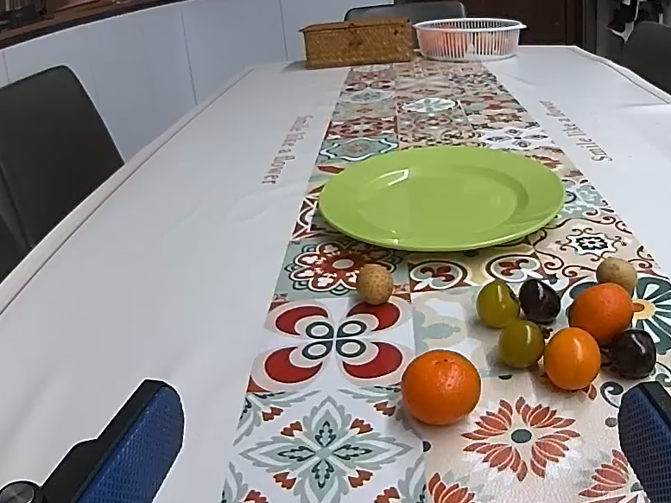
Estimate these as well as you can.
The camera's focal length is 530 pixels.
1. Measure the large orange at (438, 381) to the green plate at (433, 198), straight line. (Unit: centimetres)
26.6 centimetres
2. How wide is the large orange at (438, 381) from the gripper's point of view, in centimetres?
3.8 centimetres
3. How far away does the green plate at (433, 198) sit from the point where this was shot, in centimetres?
49.2 centimetres
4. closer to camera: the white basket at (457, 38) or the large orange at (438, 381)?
the large orange
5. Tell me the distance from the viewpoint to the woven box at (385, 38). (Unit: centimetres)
116.2 centimetres
